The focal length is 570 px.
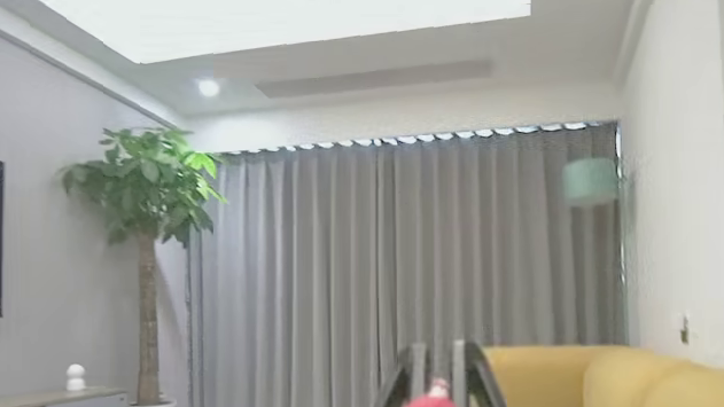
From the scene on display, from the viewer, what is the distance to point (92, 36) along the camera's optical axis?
3.26 m

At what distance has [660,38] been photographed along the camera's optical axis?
232.9 centimetres

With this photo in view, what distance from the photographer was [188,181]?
3405 mm

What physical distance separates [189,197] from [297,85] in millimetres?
980

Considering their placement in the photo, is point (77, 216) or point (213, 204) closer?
point (77, 216)

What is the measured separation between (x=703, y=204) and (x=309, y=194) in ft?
8.71

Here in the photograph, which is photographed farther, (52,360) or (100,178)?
(100,178)

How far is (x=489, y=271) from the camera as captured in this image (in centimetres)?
343.5

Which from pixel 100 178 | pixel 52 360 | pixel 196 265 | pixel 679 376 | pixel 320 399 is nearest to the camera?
pixel 679 376

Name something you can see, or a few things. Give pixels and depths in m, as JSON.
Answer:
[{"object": "potted plant", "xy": [141, 201], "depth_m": 3.274}]

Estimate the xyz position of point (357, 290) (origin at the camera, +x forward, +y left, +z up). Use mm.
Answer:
(3681, 32, -564)

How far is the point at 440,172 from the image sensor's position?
3.67 meters

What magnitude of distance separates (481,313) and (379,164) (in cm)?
118.0

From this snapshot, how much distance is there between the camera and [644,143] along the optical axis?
2630 millimetres

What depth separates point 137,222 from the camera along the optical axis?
3.33 metres

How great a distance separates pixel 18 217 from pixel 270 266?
57.46 inches

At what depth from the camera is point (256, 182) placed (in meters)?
4.07

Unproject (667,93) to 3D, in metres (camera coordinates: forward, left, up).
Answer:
(2.185, -1.185, 0.434)
